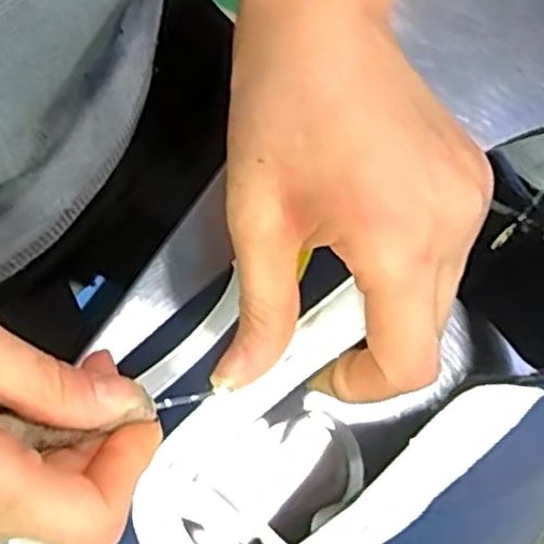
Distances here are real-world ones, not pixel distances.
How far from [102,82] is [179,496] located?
0.215 meters

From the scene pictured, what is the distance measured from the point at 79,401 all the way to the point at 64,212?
18.0 centimetres

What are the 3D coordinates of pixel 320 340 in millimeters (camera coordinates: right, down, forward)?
(15, 23, 252)

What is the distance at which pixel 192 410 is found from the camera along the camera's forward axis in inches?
9.95

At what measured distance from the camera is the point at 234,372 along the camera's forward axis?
24.5 cm

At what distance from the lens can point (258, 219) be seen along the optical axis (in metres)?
0.227

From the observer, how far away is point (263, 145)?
0.220 m

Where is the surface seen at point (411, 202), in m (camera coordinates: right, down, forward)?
(0.038, -0.020, 0.207)

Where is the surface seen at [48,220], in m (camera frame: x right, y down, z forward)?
(-0.117, -0.027, 0.369)

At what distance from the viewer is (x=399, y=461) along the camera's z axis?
0.232 meters

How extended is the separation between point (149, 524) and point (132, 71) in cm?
24.1

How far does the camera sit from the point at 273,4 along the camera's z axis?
0.225 meters

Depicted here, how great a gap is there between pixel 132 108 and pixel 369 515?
0.818ft

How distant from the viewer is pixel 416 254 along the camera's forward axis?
0.684ft

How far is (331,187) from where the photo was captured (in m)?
0.211

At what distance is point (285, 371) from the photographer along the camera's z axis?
25.2cm

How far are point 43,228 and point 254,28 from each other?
0.627ft
